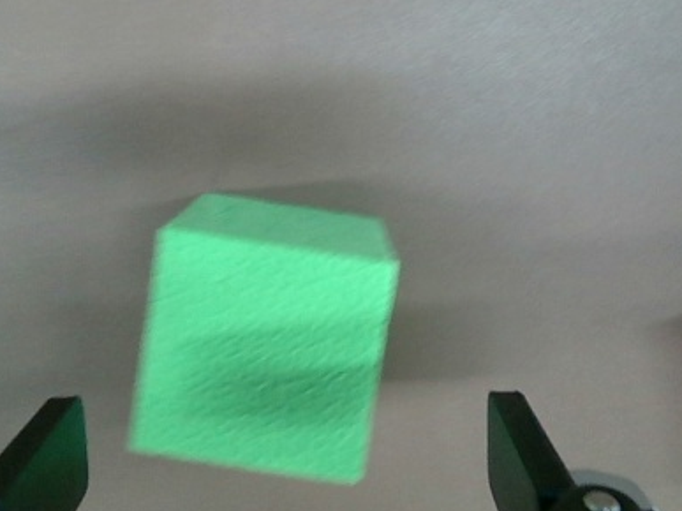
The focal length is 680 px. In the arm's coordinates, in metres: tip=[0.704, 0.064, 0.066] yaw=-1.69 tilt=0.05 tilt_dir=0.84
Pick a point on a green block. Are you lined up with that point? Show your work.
Green block: at (270, 305)
Going straight down, the gripper lands at: (291, 386)
Gap right in the picture: about -0.005 m
Gap up in the picture: about 0.022 m
Picture right, in the arm's axes = (cos(yaw), sin(yaw)) = (cos(-1.69), sin(-1.69)) = (-0.119, -0.993)
Picture up, in the arm's axes = (-sin(yaw), cos(yaw)) = (0.993, -0.119)
Move = gap right * picture right + gap up * picture up = -0.005 * (-0.119, -0.993) + 0.022 * (0.993, -0.119) = (0.022, 0.002) m
New position = tip + move = (0.704, 0.064) + (0.022, 0.002) = (0.726, 0.066) m
Distance to move = sqrt(0.022^2 + 0.002^2) = 0.022 m
Lined up (within 0.02 m)? 0.022 >= 0.02, so no
